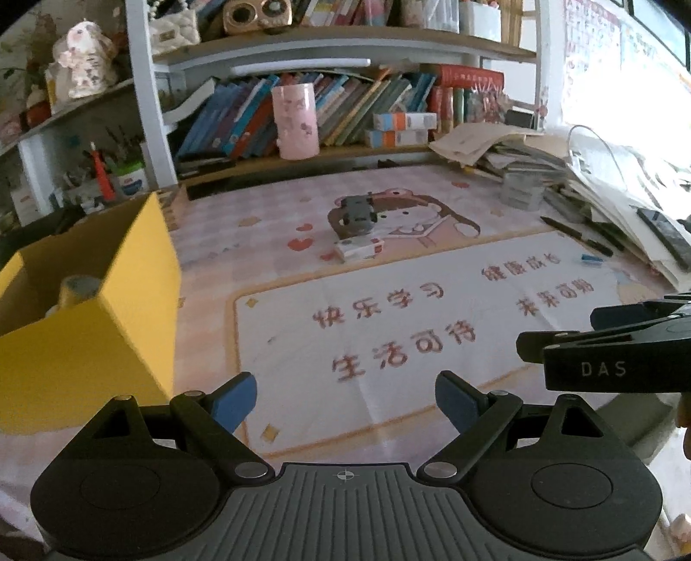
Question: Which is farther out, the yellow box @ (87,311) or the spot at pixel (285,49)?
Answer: The spot at pixel (285,49), I'd say.

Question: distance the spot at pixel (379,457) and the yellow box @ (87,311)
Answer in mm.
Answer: Approximately 203 millimetres.

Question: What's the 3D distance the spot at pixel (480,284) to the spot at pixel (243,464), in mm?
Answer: My estimate is 307 millimetres.

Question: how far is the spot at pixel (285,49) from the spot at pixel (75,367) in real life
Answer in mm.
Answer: 695 millimetres

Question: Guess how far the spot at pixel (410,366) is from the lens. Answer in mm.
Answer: 244 millimetres.

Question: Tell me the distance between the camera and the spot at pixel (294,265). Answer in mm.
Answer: The camera is 361 millimetres from the spot at pixel (294,265).

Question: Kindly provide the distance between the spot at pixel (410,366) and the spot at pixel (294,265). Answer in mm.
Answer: Around 184 millimetres.

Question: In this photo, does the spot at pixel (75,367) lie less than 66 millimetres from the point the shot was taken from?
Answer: nope

